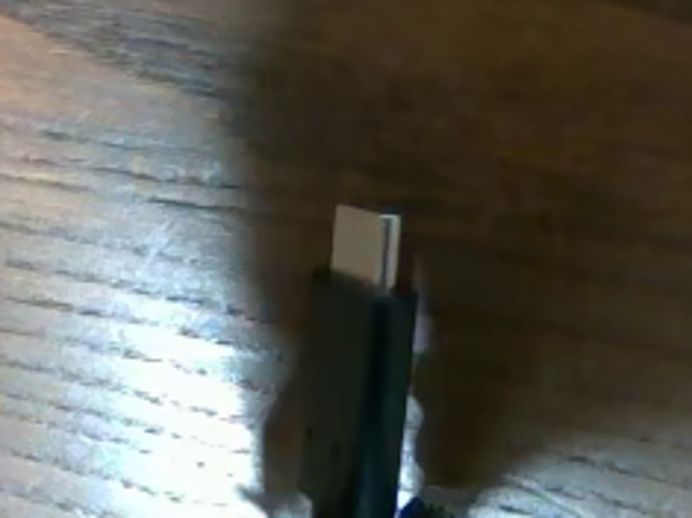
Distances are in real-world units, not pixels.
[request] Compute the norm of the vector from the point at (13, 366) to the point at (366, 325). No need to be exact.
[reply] 4 cm
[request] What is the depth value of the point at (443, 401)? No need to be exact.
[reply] Close to 10 cm.
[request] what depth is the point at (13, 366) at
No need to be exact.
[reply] Somewhere near 10 cm.
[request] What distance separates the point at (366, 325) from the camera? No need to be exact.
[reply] Roughly 9 cm.
